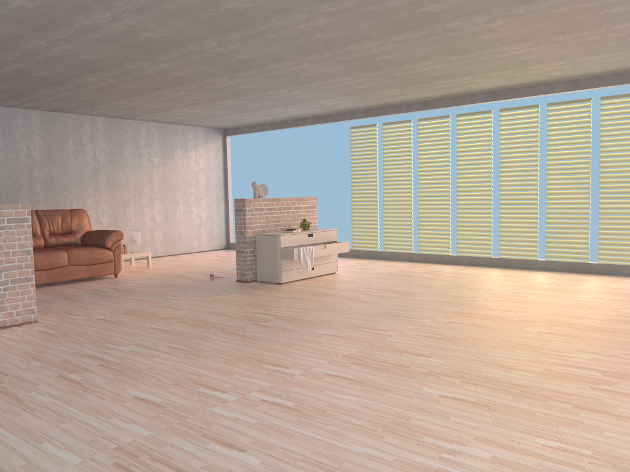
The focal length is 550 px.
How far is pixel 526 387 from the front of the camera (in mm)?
2981

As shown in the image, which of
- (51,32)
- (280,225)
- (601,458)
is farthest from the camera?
(280,225)

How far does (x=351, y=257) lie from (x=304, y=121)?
261 centimetres

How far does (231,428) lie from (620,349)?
2678 mm

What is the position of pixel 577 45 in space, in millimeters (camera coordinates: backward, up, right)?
(-5278, 1848, 2538)

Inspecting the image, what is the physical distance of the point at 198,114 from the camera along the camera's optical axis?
29.9ft

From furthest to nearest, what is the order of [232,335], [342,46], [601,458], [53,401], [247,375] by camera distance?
1. [342,46]
2. [232,335]
3. [247,375]
4. [53,401]
5. [601,458]

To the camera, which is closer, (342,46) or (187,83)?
(342,46)

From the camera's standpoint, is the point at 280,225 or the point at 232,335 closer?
the point at 232,335

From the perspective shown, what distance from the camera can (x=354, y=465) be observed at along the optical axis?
2.16m

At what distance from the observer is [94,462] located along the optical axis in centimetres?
224

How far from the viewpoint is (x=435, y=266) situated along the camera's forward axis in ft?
26.2

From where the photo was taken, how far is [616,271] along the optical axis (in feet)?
22.2

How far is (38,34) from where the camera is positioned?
180 inches

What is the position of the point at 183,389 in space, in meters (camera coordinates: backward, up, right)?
(-3.06, -0.86, -0.74)

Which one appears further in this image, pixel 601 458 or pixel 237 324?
pixel 237 324

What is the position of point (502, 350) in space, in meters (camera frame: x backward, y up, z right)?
(-3.68, -0.77, 1.27)

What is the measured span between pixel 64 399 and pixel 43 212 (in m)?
5.32

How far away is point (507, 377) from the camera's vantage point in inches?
124

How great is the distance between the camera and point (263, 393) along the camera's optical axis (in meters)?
2.98

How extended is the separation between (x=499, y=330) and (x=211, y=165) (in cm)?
793

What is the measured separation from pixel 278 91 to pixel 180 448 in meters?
5.67

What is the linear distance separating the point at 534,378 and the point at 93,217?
7829 mm
